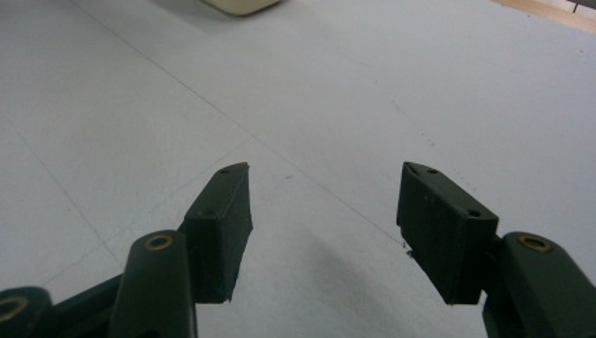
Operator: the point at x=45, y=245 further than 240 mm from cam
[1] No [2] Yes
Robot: 1
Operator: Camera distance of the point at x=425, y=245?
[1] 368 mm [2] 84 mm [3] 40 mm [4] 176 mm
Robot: 2
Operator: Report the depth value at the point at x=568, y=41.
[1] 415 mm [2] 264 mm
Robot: 2
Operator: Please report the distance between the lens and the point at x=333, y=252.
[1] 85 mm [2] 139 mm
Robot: 2
